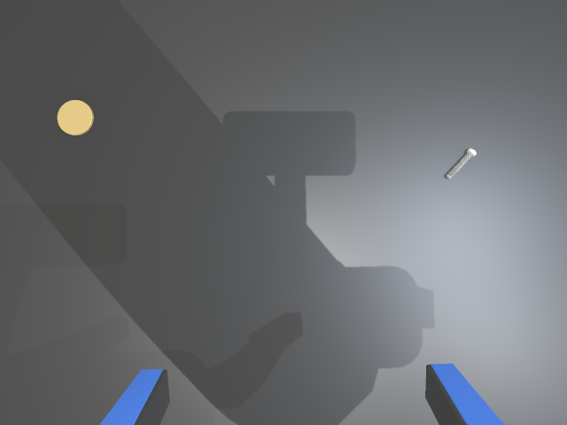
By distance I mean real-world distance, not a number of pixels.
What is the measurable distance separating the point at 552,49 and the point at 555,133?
4.6 centimetres

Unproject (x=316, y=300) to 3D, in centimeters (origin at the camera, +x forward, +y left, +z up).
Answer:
(22.9, -1.8, -4.7)

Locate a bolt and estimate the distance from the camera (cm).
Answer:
(462, 162), 22.7 cm

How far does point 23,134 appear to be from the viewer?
23.5 centimetres

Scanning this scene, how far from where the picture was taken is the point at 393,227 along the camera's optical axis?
0.229m

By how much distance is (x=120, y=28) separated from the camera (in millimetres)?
237

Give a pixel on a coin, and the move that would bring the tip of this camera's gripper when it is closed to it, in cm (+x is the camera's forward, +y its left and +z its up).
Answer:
[75,118], offset (10.2, 11.6, 10.3)

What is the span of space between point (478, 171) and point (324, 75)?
9.7cm

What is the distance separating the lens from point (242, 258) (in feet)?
0.755

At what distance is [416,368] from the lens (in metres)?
0.226

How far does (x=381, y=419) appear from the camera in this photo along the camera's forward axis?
0.225 metres

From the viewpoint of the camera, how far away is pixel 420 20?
234 millimetres

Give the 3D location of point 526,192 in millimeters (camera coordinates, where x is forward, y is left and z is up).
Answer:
(229, -129, 11)

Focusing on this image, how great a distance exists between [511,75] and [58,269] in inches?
10.43

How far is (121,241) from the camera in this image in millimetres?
232

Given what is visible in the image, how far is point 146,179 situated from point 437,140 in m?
0.158
